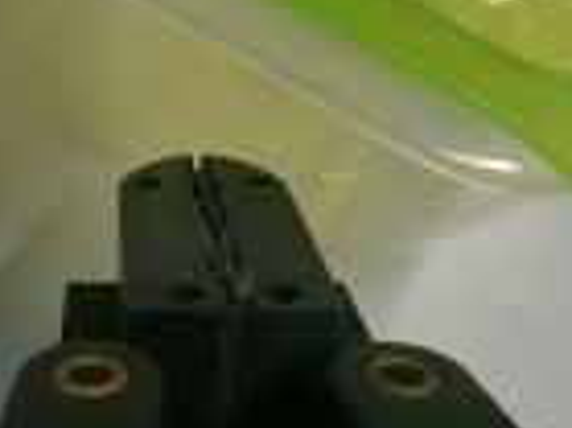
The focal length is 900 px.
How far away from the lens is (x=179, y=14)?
0.141m

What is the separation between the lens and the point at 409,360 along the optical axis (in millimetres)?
78

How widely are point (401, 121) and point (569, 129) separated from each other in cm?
3.1

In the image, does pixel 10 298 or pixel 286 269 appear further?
pixel 10 298

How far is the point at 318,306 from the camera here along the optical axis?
0.262ft

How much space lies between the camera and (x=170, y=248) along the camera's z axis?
0.087m

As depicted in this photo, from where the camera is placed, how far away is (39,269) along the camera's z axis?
121 mm

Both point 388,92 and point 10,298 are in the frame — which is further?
point 388,92

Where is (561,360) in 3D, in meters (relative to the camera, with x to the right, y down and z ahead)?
(0.041, 0.022, 0.146)

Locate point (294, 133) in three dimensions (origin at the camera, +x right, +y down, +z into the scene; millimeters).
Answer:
(1, -12, 137)

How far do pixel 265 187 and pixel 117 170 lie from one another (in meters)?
0.035

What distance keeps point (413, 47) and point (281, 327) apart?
0.079 metres

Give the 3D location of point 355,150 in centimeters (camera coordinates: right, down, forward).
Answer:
(1.0, -1.0, 14.0)

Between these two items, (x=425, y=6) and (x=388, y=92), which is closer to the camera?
(x=388, y=92)

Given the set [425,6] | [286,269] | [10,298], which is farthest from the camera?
[425,6]

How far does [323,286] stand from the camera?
8.3cm

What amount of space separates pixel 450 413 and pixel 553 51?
117 mm

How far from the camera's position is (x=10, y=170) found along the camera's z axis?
0.127m

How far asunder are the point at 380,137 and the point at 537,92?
3.0 centimetres

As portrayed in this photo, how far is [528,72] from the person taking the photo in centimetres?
15.8

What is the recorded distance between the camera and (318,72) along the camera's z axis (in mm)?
143

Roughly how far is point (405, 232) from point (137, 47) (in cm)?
4.9

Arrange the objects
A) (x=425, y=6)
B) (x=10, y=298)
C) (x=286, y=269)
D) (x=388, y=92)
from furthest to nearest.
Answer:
(x=425, y=6), (x=388, y=92), (x=10, y=298), (x=286, y=269)
